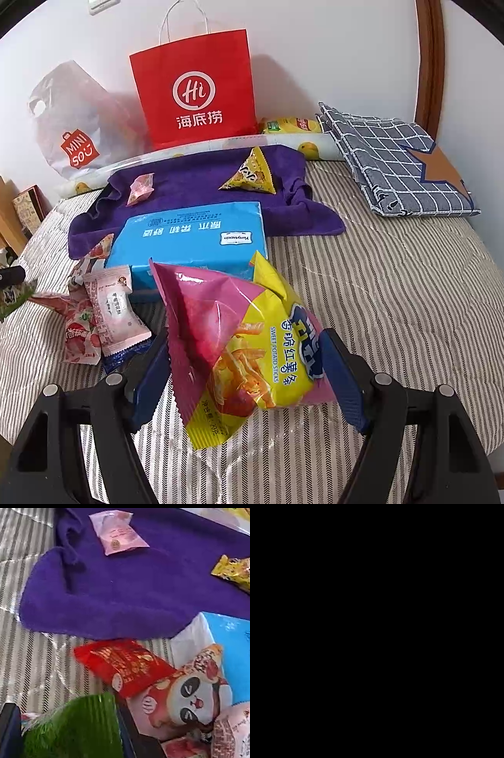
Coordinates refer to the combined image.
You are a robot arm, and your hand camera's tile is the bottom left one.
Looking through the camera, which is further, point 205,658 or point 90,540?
point 90,540

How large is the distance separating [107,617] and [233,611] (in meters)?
0.197

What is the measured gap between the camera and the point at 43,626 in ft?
0.738

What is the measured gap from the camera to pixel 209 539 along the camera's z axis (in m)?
0.420

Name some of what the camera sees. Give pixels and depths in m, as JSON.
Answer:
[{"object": "purple towel", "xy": [152, 565], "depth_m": 0.333}, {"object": "yellow triangular packet", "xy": [246, 568], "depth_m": 0.354}, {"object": "pink packet", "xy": [117, 534], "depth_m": 0.307}]

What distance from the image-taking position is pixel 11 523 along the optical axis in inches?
11.61

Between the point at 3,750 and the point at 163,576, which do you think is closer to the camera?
the point at 3,750

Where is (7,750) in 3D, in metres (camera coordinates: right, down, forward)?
(-0.038, 0.040, 0.083)

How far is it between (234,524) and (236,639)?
0.288 meters

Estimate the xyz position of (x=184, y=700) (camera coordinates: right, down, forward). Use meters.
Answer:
(0.040, 0.043, 0.180)

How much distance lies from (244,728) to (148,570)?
0.203 metres

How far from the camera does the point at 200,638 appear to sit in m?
0.236

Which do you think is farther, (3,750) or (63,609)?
(63,609)

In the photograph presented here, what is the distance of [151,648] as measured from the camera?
26.4 cm

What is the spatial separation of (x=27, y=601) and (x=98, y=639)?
0.221 ft

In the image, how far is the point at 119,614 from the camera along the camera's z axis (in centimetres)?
22.7

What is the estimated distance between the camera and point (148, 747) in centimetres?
8.9

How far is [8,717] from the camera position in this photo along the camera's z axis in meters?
0.096
